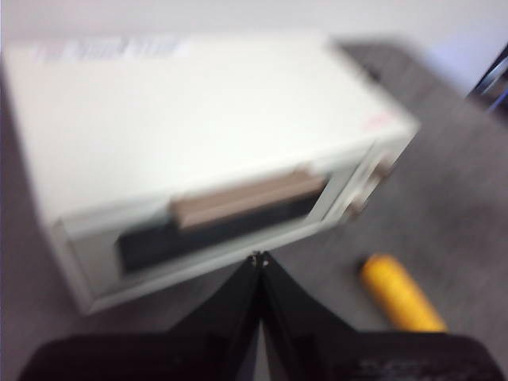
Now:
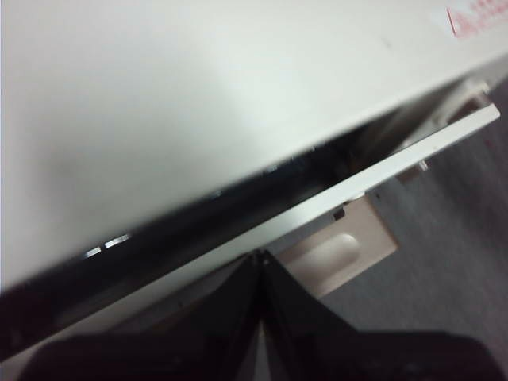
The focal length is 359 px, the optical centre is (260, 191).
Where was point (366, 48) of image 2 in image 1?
[320, 130]
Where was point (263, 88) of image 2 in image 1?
[276, 140]
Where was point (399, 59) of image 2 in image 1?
[335, 137]
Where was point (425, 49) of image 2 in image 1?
[346, 134]
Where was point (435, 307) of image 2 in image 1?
[373, 318]
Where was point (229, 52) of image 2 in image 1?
[261, 125]
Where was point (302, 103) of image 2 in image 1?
[292, 147]
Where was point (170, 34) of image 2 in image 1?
[236, 115]
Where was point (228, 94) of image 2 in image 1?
[261, 140]
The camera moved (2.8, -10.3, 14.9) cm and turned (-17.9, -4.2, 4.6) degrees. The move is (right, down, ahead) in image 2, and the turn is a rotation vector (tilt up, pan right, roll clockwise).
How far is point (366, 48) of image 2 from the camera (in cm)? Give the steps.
In image 1: (320, 130)
Lens distortion: small
With the camera's turn undone = (320, 130) rotated by (17.9, 4.2, -4.6) degrees = (346, -5)
Parallax in y = -5 - 48 = -53 px
Pixels from centre = -5 - 191 = -196 px
Depth = (focal length * move down - pixels from centre * move ahead) / parallax = (359 * (-10.3) - (-196) * 14.9) / (-53) = (-3697.7 - (-2920.4)) / (-53) = -777.3 / (-53) = 14.7 cm
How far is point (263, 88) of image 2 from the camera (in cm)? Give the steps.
In image 1: (276, 140)
Lens distortion: small
With the camera's turn undone = (276, 140) rotated by (17.9, 4.2, -4.6) degrees = (296, 13)
Parallax in y = 13 - 88 = -75 px
Pixels from centre = 13 - 191 = -178 px
Depth = (focal length * move down - pixels from centre * move ahead) / parallax = (359 * (-10.3) - (-178) * 14.9) / (-75) = (-3697.7 - (-2652.2)) / (-75) = -1045.5 / (-75) = 13.9 cm
